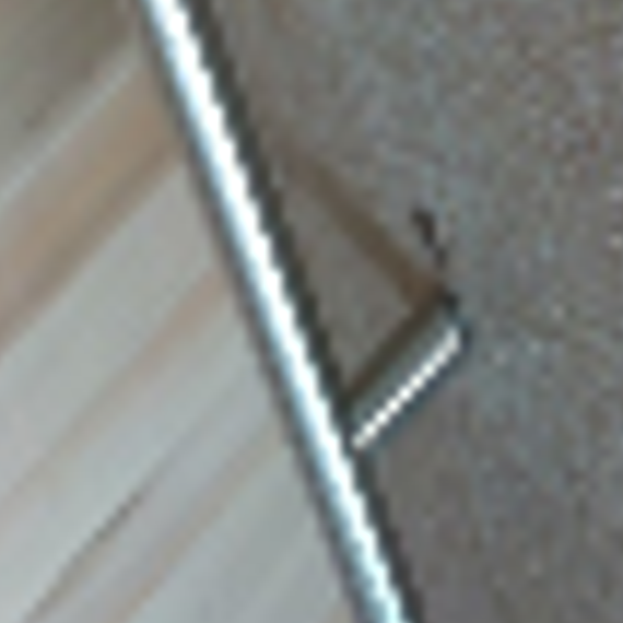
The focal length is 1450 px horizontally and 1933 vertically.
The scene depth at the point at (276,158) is 28.7 centimeters.
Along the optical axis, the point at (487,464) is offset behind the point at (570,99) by 7.7 centimeters.
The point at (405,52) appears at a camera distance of 22.3 centimeters.
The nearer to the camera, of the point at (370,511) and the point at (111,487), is the point at (370,511).
